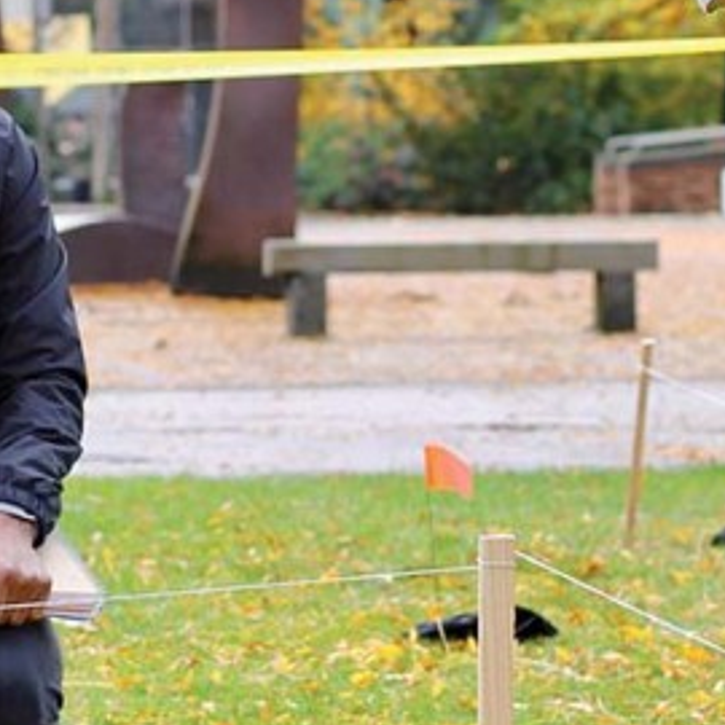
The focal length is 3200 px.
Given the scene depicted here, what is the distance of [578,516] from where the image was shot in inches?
361

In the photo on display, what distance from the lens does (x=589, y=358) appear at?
51.6 ft

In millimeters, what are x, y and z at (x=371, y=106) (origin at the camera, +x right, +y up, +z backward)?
(99, 2690, -33487)

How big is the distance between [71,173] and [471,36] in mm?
4941

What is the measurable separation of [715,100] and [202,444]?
2274 centimetres

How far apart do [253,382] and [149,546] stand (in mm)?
5776

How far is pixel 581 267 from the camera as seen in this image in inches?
652

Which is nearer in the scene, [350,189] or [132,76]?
[132,76]

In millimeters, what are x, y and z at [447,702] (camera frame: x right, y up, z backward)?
(166, -668, -6309)

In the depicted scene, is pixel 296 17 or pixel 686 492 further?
pixel 296 17

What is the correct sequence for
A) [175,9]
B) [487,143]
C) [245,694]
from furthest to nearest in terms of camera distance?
1. [175,9]
2. [487,143]
3. [245,694]

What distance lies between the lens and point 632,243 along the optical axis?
661 inches

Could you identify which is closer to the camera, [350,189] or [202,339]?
[202,339]

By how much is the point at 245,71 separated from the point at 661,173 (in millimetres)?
23144

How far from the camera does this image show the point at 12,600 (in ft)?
15.0

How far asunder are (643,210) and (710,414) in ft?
64.9

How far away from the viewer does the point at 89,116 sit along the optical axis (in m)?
35.3

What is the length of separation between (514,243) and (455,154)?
17033 millimetres

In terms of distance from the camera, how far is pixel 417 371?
1501 cm

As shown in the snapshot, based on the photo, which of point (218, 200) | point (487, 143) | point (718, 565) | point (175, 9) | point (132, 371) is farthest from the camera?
point (175, 9)

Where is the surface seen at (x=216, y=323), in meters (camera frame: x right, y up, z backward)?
(-0.78, 0.21, -17.11)

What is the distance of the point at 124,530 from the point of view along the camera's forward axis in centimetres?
905

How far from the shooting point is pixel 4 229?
494cm
